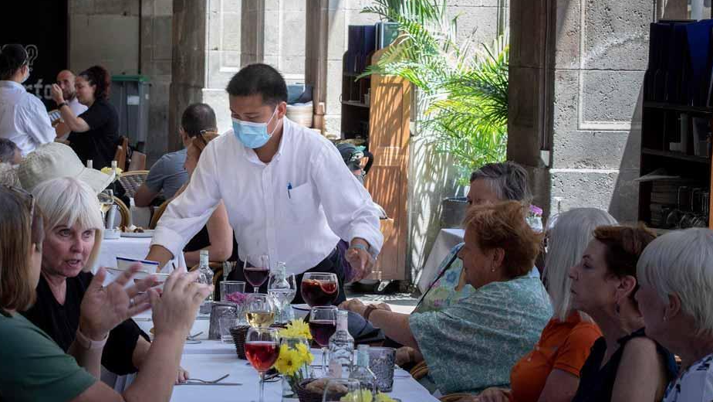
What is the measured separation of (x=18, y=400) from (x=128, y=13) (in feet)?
61.0

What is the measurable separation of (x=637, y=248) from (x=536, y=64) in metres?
4.25

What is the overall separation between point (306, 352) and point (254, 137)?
187 centimetres

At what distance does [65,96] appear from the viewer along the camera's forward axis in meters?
11.5

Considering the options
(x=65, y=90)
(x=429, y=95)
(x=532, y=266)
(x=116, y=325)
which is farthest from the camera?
(x=65, y=90)

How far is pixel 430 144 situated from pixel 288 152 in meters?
4.69

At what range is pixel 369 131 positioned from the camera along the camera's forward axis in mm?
9622

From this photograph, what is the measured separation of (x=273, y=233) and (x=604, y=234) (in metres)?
1.96

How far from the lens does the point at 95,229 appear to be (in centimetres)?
333

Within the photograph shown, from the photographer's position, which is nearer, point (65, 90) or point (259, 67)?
point (259, 67)

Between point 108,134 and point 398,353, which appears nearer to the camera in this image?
point 398,353

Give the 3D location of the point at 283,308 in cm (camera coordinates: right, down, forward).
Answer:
(-22, 32, 367)

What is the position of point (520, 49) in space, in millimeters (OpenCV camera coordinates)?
(997, -918, 7406)

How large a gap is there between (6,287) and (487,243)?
5.63ft

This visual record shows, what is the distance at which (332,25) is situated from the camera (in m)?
11.7

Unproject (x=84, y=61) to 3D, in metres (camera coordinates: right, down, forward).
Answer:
(-4.56, -2.34, 20.18)

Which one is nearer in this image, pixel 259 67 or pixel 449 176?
pixel 259 67

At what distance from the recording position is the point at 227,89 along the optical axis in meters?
4.73

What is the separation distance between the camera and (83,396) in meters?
2.28

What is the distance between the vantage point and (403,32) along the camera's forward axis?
30.6 ft

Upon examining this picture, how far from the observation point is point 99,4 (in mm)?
20164

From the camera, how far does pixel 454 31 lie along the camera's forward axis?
9044 mm

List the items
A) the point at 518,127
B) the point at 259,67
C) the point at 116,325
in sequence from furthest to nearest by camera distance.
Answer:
1. the point at 518,127
2. the point at 259,67
3. the point at 116,325
